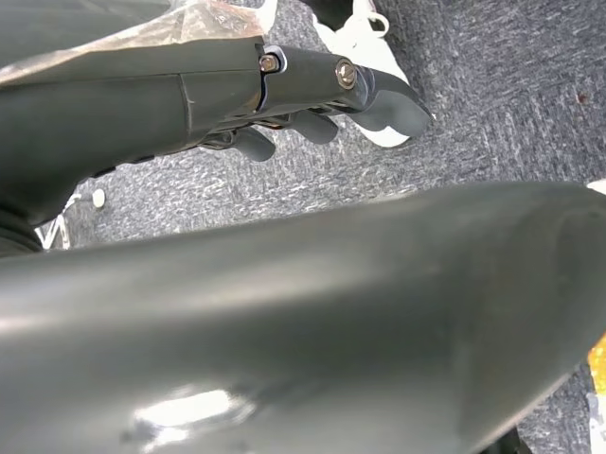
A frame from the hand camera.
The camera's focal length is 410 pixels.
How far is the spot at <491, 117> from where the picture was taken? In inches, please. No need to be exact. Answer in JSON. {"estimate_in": 21}
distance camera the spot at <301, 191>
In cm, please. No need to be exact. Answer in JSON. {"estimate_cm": 68}
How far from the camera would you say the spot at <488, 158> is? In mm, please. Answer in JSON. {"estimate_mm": 526}
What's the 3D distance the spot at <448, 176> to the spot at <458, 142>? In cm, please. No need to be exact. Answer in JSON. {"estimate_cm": 5}
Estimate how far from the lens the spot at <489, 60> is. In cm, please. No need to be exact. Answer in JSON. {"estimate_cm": 53}
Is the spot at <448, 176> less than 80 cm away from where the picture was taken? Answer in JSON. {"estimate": true}
